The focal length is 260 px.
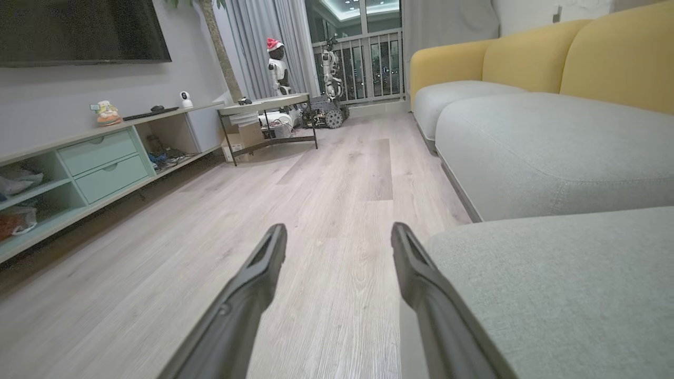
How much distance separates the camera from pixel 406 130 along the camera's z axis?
2377mm

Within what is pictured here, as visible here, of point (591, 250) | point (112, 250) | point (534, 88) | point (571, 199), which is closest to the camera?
point (591, 250)

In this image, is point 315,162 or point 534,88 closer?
point 534,88

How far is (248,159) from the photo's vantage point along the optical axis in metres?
2.277

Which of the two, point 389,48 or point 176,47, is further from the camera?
point 389,48

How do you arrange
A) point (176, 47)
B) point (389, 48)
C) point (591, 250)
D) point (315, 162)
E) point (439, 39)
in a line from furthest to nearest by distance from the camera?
point (389, 48) → point (439, 39) → point (176, 47) → point (315, 162) → point (591, 250)

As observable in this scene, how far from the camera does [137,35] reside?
5.977 ft

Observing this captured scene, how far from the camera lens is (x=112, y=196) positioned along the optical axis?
137.1 centimetres

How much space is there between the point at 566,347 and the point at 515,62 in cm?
198.9

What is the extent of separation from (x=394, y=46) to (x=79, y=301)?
12.016ft

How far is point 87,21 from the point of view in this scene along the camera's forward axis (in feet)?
4.901

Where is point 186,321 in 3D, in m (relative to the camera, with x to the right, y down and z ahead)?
(-0.428, 0.379, 0.739)

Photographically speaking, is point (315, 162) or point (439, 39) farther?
point (439, 39)

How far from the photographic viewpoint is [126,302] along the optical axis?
2.793 feet

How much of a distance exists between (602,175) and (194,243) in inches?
51.77

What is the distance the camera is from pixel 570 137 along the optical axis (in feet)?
2.055

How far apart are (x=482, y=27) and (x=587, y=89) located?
2.031 m

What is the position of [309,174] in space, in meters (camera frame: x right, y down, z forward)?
(-0.176, -0.092, 1.709)

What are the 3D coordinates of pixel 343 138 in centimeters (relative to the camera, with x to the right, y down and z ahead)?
(6.3, -48.2, 250.6)

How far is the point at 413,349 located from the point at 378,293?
0.461 meters

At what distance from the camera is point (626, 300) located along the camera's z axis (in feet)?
0.719

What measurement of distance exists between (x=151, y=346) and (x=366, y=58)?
3586 mm

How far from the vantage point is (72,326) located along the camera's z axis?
2.578 feet
